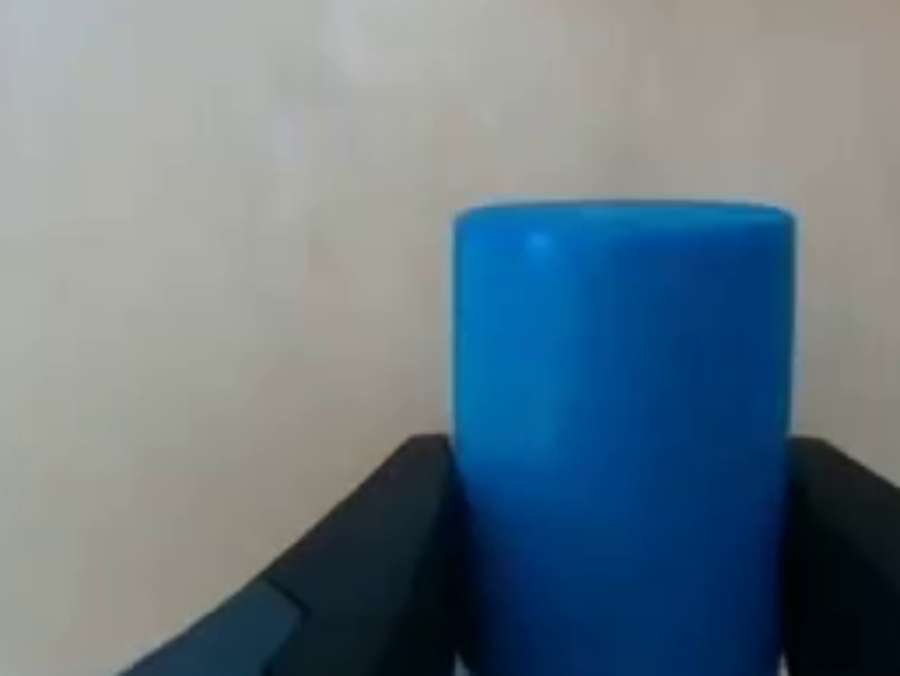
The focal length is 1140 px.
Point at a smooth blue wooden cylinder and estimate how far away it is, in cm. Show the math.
Location: (621, 295)
Edge pixels: (474, 562), (779, 562)
Apparent span = 779 - 474 = 305 px
Actual span ≈ 2.5 cm
Distance = focal length × actual span / apparent span = 1140 × 2.5 / 305 = 9.3 cm
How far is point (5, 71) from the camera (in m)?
0.157
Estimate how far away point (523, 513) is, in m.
0.091
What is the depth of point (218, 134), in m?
0.155
